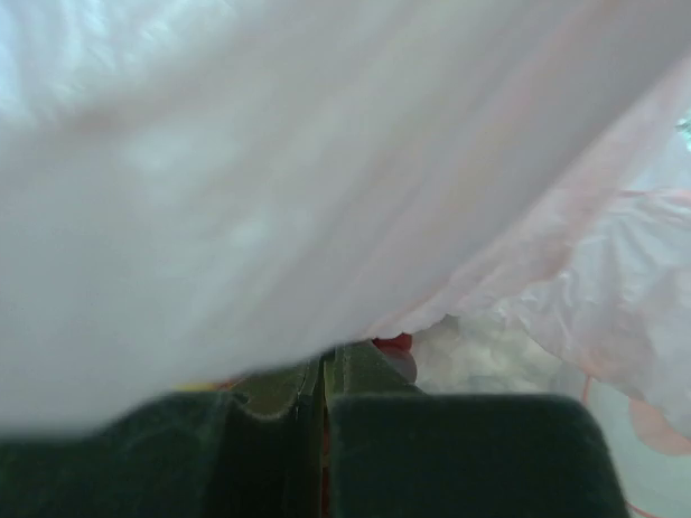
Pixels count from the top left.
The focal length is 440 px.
z offset point x=297, y=393 from point x=193, y=405:
4.4 cm
depth to point x=600, y=470:
3.0 cm
camera range to point x=109, y=509:
2.9 cm
point x=371, y=495 camera distance:
2.9 cm
point x=537, y=497 observed depth:
2.9 cm
